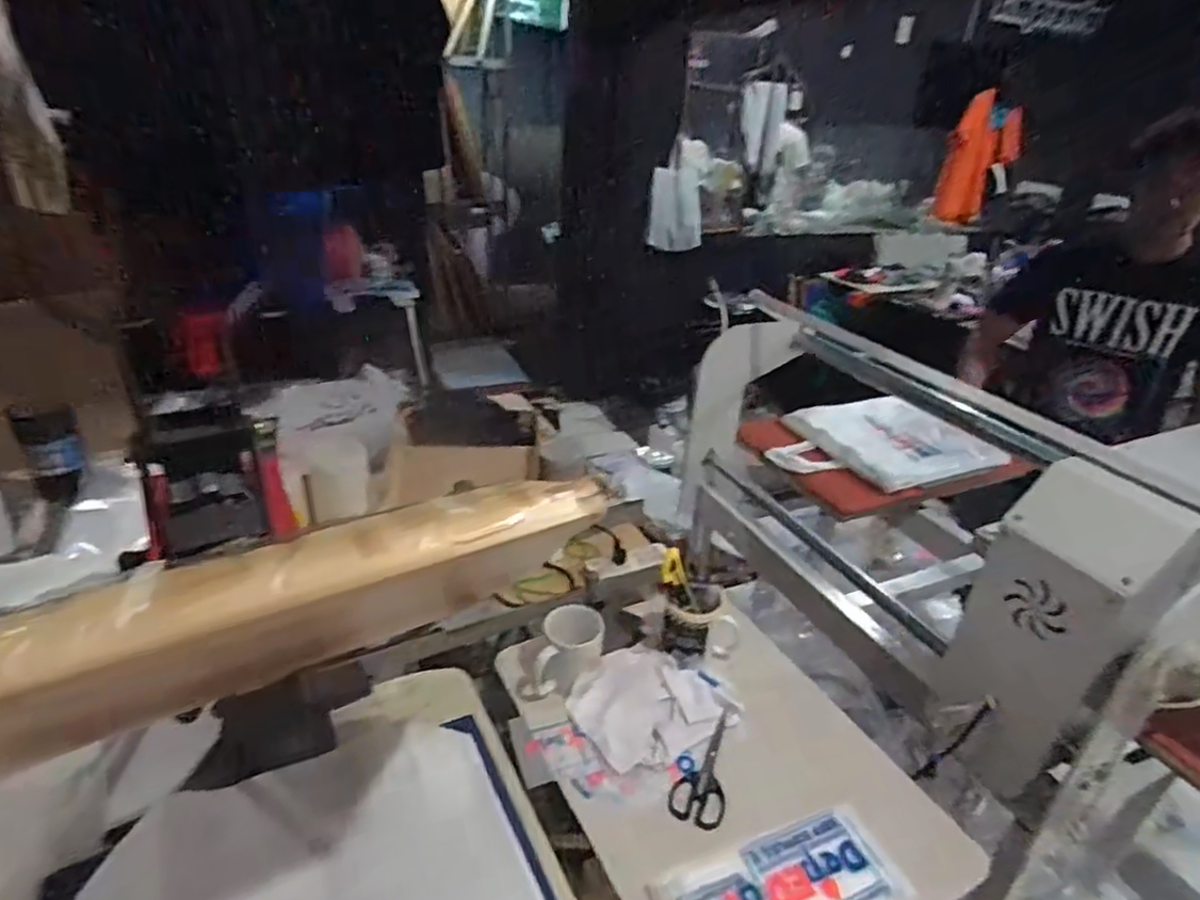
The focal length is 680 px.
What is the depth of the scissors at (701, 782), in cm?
87.5
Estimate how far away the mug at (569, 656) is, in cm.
95.0
